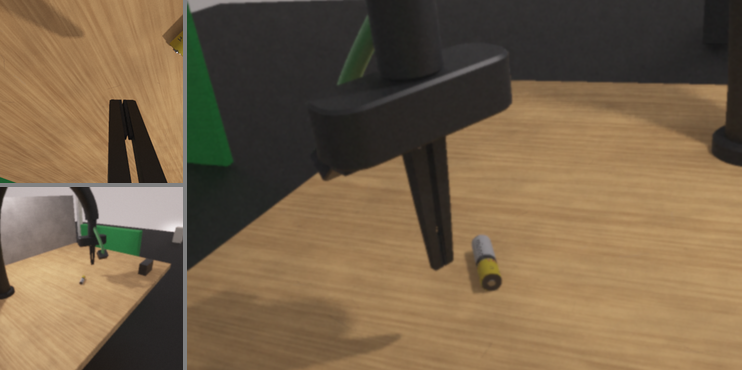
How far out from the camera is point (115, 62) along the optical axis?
0.469 ft

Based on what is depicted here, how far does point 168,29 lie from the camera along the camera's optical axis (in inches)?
4.68

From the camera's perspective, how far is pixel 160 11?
0.110m

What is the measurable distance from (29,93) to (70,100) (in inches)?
2.05

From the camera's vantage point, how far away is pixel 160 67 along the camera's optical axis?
5.72 inches

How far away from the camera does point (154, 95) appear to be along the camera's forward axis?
0.173 m

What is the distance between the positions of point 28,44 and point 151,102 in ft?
0.531

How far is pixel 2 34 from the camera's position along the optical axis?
12.8 centimetres

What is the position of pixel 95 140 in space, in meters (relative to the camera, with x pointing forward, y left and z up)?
(0.250, -0.007, -0.090)

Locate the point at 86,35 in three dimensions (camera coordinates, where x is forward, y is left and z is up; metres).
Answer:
(0.125, 0.005, 0.053)

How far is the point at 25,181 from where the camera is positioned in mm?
400

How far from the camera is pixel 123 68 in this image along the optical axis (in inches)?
5.80

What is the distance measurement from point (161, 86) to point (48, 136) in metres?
0.197

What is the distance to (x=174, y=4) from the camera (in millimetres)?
106

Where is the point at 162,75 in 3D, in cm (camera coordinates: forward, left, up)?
(15.2, -8.2, 1.8)
